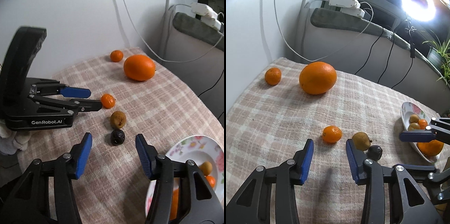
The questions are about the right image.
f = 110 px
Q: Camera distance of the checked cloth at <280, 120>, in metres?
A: Approx. 0.145 m
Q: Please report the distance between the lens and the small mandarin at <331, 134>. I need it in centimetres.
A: Approx. 13.8 cm
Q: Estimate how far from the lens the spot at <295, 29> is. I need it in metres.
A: Approx. 0.299 m
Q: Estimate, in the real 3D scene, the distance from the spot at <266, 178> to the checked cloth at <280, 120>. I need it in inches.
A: Approx. 4.1 in
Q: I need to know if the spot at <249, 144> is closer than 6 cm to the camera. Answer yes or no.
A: No
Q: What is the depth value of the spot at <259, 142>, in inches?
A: Approx. 4.3 in
